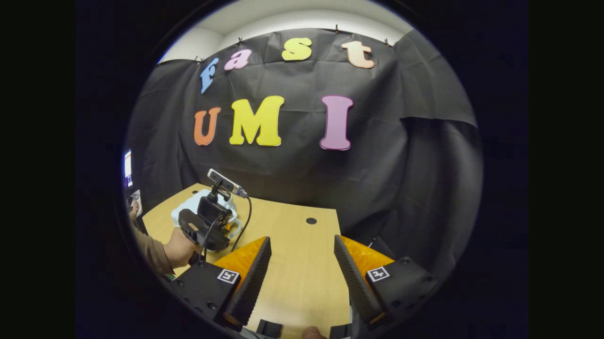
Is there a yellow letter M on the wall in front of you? Yes, a yellow M hangs in the lower row of letters.
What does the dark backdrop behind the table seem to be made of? It seems to be made of black fabric.
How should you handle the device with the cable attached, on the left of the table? Gently, without tugging its cable.
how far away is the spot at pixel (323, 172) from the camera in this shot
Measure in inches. 33.1 inches
